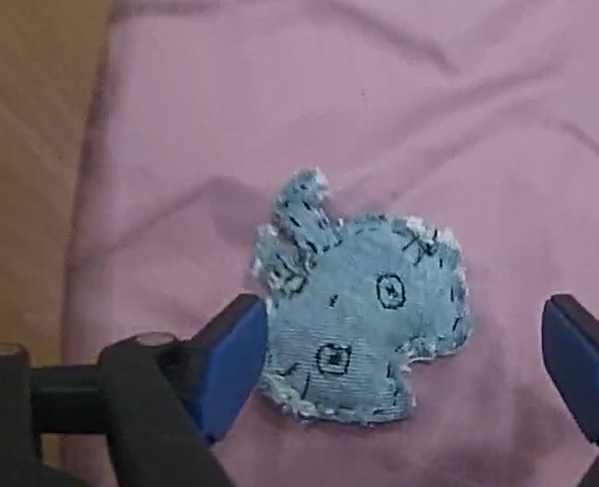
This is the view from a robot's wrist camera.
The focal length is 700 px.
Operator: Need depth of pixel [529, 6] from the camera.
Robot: 0.23 meters
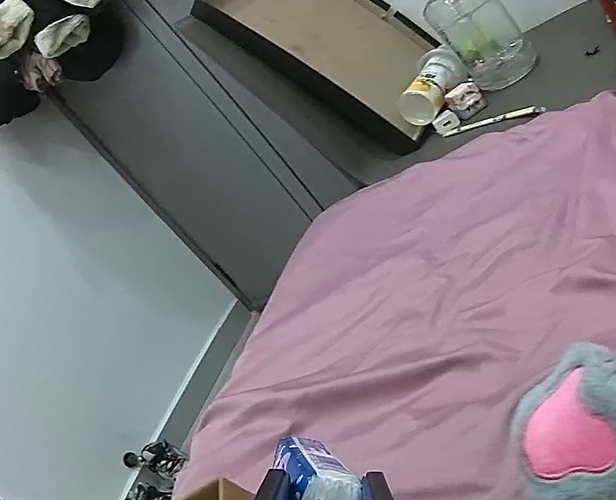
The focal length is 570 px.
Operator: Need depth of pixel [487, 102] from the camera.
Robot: 0.83 meters
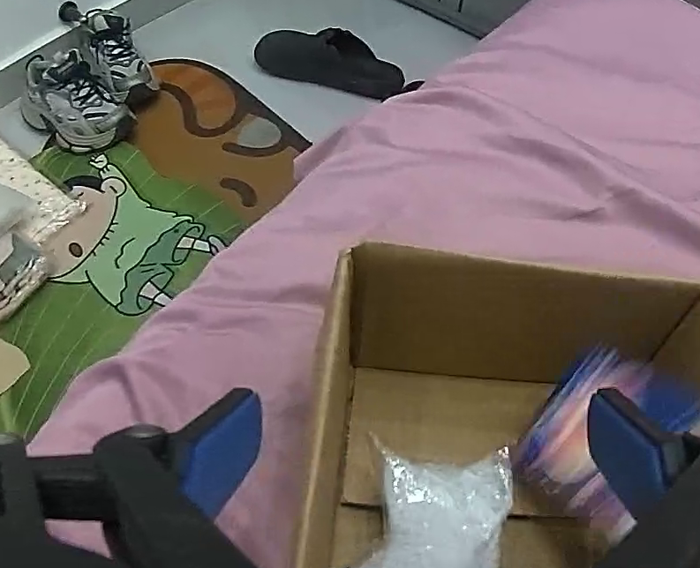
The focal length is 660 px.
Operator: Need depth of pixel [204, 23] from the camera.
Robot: 1.30 meters
